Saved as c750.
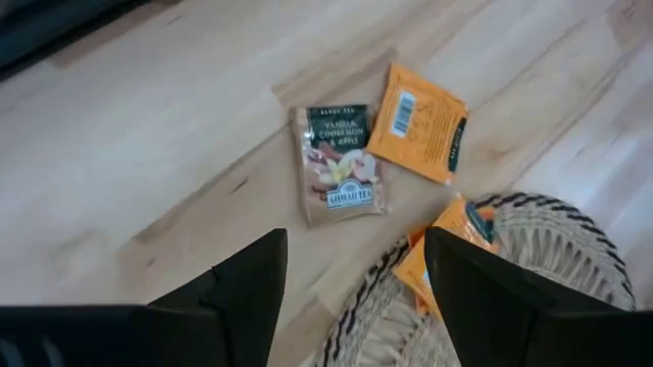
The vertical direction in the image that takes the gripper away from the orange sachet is down.
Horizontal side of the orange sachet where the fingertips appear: left
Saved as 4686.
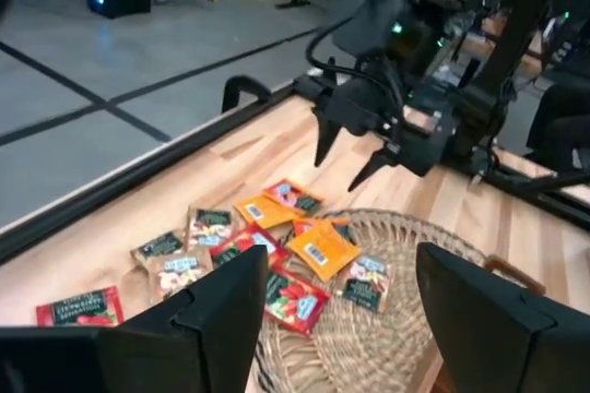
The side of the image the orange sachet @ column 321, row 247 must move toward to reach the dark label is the left.
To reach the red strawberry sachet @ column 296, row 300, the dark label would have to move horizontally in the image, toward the right.
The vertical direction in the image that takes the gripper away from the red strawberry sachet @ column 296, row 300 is up.
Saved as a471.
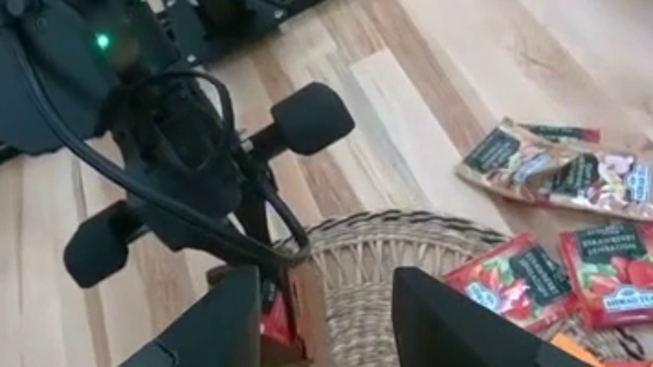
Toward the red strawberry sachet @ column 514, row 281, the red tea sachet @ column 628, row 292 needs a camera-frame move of 6.7 centimetres to the left, 0.3 centimetres up and 3.0 centimetres forward.
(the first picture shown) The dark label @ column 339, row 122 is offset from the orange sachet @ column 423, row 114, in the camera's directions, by 5.9 centimetres to the left, 1.0 centimetres down and 1.7 centimetres back.
